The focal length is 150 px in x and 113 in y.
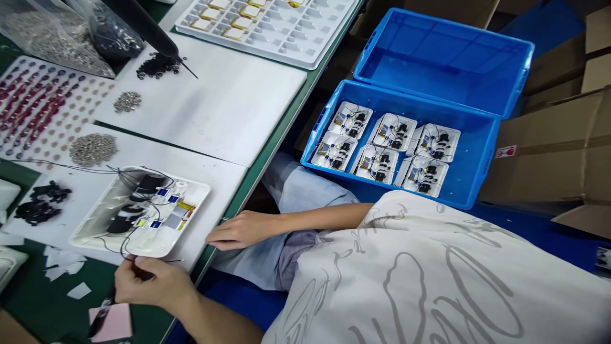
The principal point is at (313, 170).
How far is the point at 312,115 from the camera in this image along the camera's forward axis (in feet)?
2.305

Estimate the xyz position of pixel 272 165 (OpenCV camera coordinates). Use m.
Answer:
(-0.137, -0.020, 0.498)

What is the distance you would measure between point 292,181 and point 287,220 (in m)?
0.168

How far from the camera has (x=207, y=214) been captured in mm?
297

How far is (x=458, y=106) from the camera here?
0.504m

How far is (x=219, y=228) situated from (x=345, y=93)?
2.225 feet

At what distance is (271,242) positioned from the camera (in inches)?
17.46

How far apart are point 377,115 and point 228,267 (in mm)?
872

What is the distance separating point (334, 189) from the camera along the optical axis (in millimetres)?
481

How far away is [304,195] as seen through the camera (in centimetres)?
44.4

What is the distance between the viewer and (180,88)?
0.318 meters

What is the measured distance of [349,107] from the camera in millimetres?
610

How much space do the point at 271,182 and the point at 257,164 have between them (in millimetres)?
191

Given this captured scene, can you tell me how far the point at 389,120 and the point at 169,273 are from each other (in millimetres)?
821

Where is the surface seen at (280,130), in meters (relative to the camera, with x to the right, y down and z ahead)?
(-0.073, -0.116, 0.333)

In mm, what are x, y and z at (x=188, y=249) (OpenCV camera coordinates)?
(-242, 204, 289)

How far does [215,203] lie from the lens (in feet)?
0.991

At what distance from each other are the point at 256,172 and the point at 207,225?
0.167m
